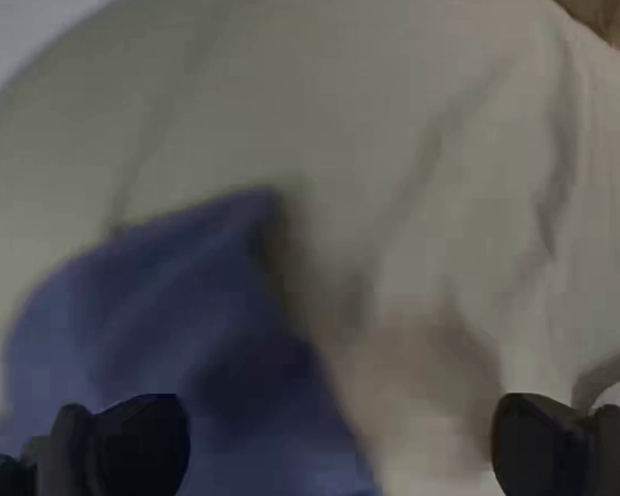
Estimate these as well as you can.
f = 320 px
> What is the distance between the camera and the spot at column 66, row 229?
16.1 cm
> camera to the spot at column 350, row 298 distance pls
11.4 cm
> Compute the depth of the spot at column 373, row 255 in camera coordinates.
11.9 cm
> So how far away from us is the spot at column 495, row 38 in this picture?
16.5 cm
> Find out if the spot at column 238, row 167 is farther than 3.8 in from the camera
Yes
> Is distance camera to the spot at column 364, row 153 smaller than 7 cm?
No
